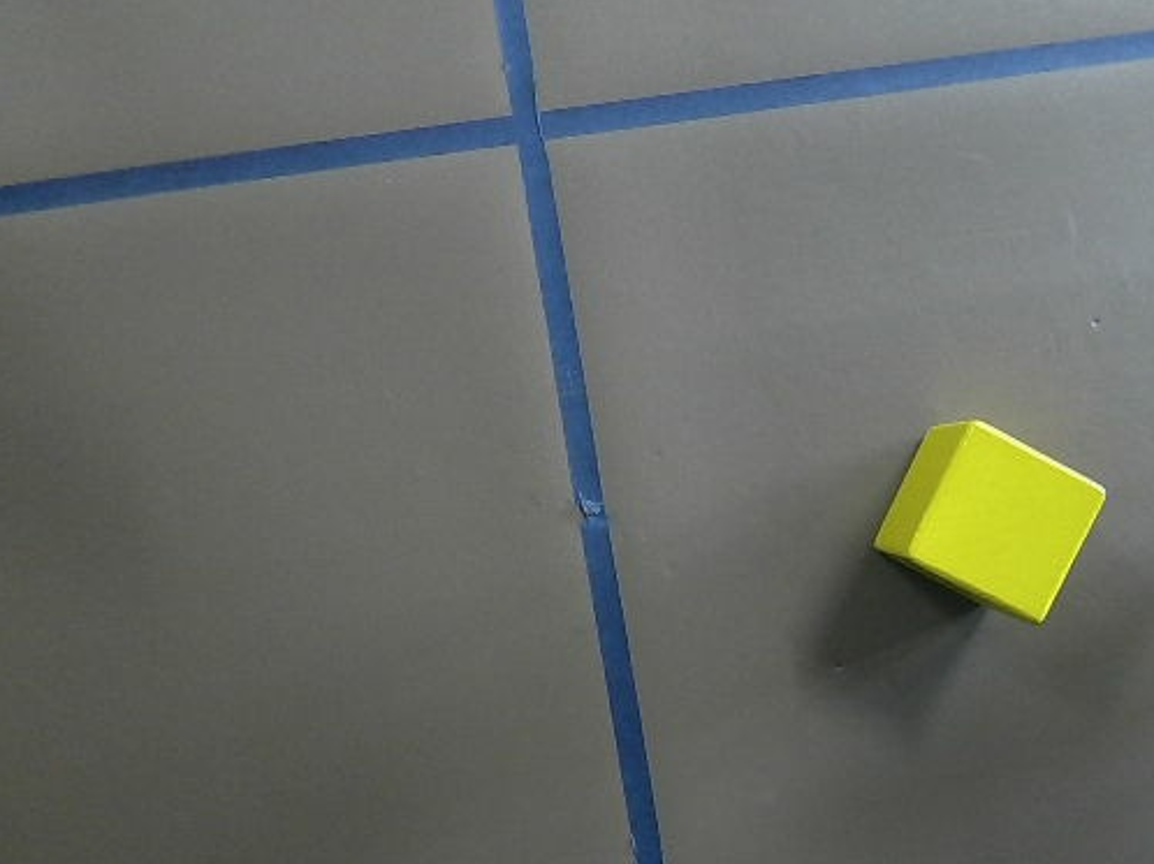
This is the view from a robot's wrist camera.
Width across the yellow block, please.
Answer:
~61 millimeters.
Give the depth of the yellow block relative to the camera.
Answer:
~335 millimeters.
